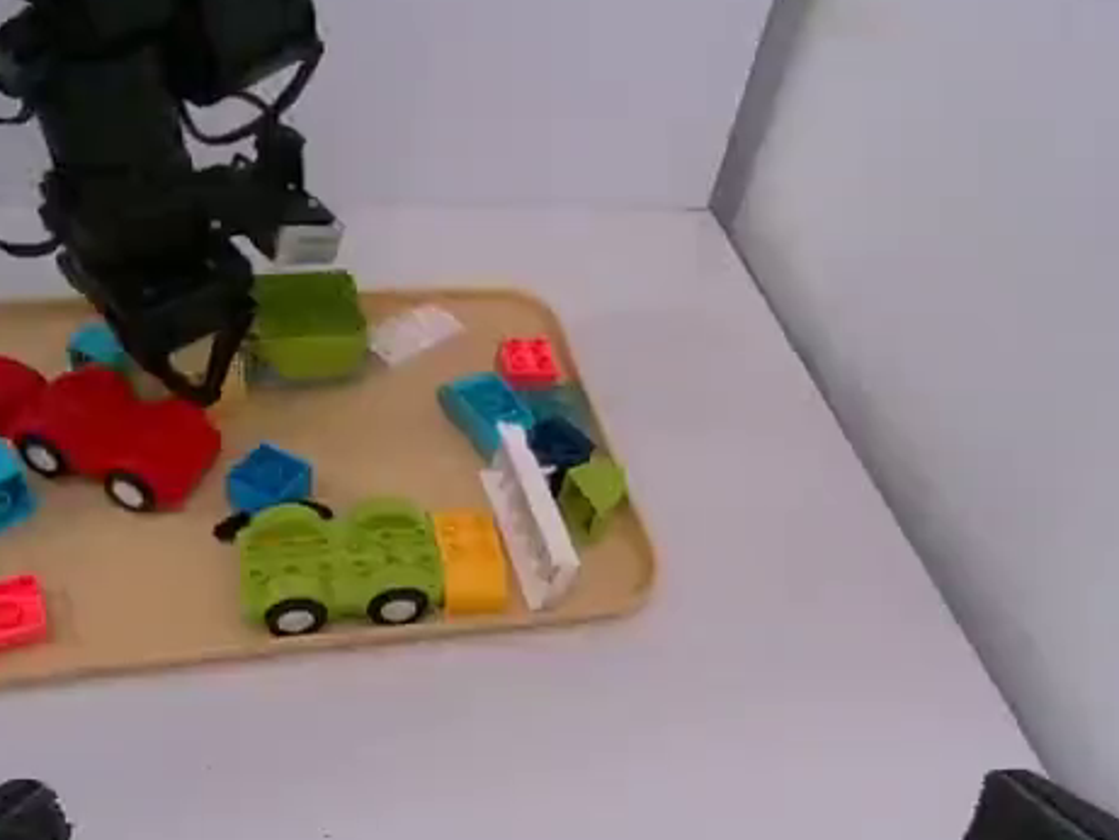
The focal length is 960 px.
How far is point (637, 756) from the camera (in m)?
0.439
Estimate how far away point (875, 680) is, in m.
0.491
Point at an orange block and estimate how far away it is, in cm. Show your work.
Position in the image: (467, 530)
Endpoints: (464, 510), (479, 614)
Size in pixels = √((479 - 464)² + (614 - 510)²) = 105 px
Real size ≈ 5.6 cm
Depth = focal length · real size / size in pixels = 960 · 5.6 / 105 = 51.2 cm
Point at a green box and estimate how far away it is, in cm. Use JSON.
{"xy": [309, 324], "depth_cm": 55.1}
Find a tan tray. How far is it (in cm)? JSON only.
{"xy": [141, 588], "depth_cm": 45.7}
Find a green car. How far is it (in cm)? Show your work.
Position in the image: (370, 564)
Endpoints: (241, 573), (437, 556)
Size in pixels = √((437 - 241)² + (573 - 556)²) = 197 px
Real size ≈ 9.3 cm
Depth = focal length · real size / size in pixels = 960 · 9.3 / 197 = 45.3 cm
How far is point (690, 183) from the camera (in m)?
0.780
